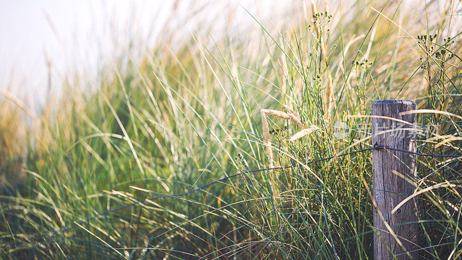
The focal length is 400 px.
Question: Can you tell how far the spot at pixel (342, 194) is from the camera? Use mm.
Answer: 992 millimetres

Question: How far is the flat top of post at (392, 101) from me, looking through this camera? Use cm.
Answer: 89.7 centimetres

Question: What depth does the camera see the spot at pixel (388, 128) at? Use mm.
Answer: 904 millimetres

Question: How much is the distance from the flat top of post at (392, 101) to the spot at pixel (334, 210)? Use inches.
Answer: 11.3 inches

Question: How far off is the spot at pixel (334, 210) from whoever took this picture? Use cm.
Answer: 95.3 centimetres

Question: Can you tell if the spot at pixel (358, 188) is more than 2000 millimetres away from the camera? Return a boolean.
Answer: False

